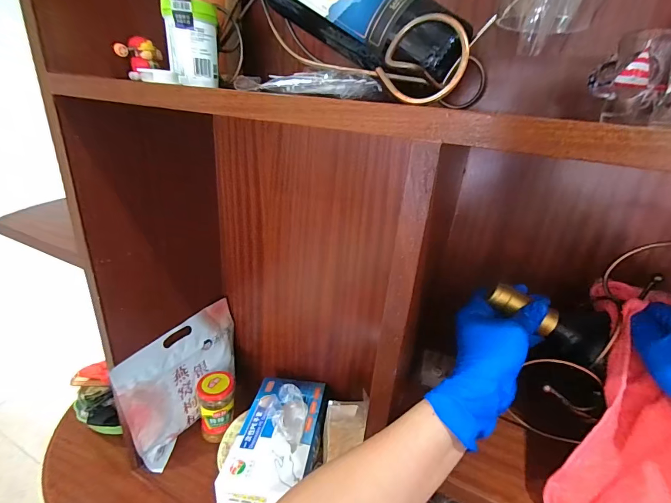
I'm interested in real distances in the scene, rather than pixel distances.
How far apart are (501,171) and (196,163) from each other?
45.9 cm

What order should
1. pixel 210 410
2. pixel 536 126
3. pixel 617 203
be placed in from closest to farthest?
pixel 536 126 < pixel 617 203 < pixel 210 410

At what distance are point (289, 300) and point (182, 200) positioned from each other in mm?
246

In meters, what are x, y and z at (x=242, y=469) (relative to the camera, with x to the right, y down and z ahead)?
(-0.135, 0.316, 0.497)

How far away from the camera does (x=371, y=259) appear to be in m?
0.525

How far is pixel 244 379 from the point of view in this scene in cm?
74.0

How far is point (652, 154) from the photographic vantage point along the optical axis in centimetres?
17.5

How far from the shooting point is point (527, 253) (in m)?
0.433

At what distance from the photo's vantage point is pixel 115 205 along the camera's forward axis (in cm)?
45.3

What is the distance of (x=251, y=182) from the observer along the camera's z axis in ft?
1.900

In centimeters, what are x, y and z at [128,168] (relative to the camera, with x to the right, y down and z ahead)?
(-27.3, -10.9, 45.2)

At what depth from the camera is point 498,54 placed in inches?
14.86

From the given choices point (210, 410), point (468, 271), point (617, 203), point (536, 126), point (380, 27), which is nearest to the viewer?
point (536, 126)

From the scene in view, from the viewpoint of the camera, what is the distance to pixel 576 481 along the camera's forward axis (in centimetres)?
27.9

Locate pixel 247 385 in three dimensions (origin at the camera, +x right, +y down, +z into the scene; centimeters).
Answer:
(-18.9, 28.9, 73.9)

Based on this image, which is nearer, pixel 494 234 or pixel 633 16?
pixel 633 16

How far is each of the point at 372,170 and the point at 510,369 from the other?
308 millimetres

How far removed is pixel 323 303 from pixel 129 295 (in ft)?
0.971

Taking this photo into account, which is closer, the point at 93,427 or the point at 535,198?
the point at 535,198

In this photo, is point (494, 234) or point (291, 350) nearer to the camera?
point (494, 234)

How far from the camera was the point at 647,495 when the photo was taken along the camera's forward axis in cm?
25.2

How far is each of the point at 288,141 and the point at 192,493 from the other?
24.95 inches

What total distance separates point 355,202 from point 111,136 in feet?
1.059
